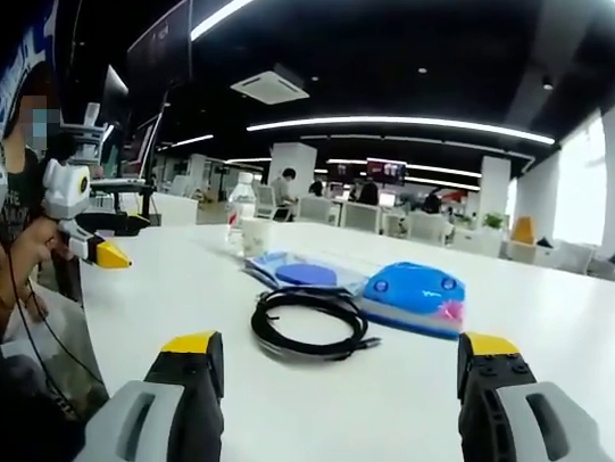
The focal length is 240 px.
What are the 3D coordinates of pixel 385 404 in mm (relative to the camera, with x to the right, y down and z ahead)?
(56, 133, 142)

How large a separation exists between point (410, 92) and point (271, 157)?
2976mm

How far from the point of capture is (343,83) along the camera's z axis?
307.2 centimetres

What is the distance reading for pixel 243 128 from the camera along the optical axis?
469.7cm

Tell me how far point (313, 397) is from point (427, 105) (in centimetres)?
409.5

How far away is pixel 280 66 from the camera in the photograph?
2.807 meters

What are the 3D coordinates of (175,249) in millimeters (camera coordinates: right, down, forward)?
(-305, 43, 496)

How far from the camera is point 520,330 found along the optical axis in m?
0.225

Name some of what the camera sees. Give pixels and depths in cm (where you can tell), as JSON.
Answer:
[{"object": "blue padded case", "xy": [414, 296], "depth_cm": 26.9}, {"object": "coiled black cable", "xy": [308, 323]}]

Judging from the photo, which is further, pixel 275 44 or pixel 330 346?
pixel 275 44

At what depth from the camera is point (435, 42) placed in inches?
69.63

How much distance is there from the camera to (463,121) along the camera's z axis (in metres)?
3.173

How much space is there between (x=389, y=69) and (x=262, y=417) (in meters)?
3.474

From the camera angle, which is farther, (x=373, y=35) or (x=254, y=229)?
(x=373, y=35)

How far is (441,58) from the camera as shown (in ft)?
6.542

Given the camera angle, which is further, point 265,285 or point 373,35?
point 373,35

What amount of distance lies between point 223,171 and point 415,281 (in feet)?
16.396

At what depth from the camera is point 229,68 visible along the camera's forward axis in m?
2.874
